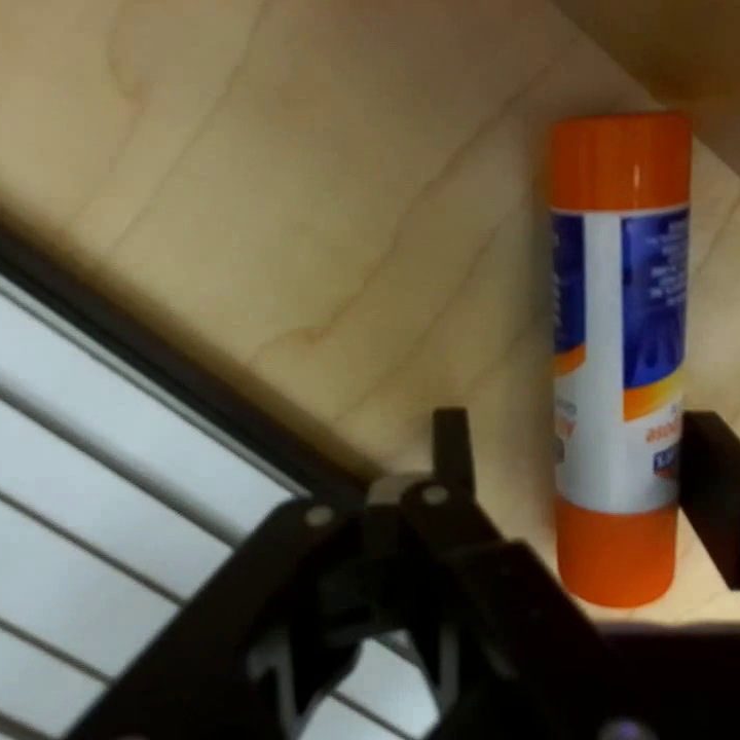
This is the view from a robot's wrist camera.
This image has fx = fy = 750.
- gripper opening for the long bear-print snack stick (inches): Not in view.
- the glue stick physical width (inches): 1.0
